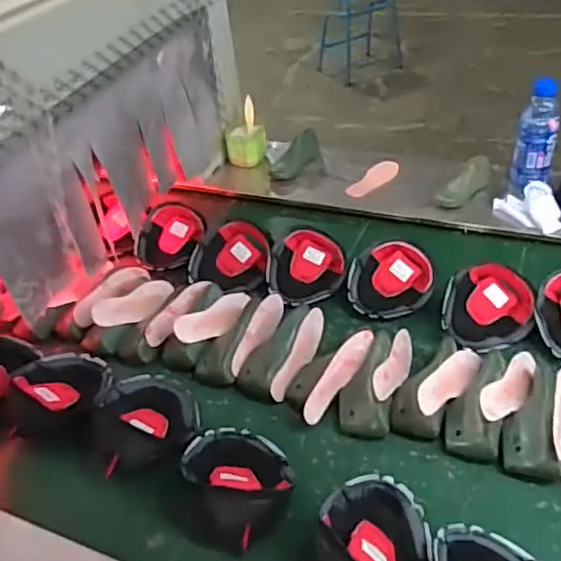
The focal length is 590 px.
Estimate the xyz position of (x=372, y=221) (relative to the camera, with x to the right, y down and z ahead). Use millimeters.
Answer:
(188, -121, 1207)

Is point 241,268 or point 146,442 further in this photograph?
point 241,268

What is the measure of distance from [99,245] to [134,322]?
153mm

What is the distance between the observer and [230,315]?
0.965 meters

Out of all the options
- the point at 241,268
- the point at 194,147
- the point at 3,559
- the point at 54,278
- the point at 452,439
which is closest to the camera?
the point at 3,559

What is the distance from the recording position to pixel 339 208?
1239 millimetres

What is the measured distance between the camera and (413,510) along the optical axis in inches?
27.93

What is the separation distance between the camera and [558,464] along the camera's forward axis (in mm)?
710

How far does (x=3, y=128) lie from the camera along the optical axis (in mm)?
812

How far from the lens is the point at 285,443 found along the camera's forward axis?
820 mm

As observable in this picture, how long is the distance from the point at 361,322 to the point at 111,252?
46.9 centimetres

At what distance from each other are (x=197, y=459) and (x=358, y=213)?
2.155ft

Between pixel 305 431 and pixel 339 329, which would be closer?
pixel 305 431

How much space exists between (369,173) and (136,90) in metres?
0.515

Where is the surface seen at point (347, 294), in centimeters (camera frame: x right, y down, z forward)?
(11.4, 2.3, 99.2)

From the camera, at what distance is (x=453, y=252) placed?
3.715ft

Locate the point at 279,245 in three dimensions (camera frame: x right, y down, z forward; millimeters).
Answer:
(-2, -64, 1075)

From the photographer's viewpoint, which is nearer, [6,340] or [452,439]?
[452,439]

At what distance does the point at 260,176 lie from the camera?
4.508 ft

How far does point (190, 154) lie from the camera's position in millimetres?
1264

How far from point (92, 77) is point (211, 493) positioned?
2.193 ft

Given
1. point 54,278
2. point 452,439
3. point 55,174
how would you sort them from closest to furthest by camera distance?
point 452,439, point 55,174, point 54,278

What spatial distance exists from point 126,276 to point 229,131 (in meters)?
0.499
